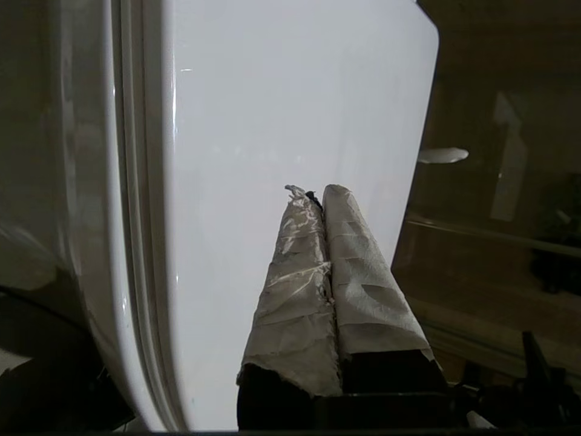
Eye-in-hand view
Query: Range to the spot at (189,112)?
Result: 229 mm.
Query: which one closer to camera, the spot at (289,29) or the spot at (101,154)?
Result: The spot at (101,154).
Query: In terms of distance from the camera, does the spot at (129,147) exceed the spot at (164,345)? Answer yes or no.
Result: No.
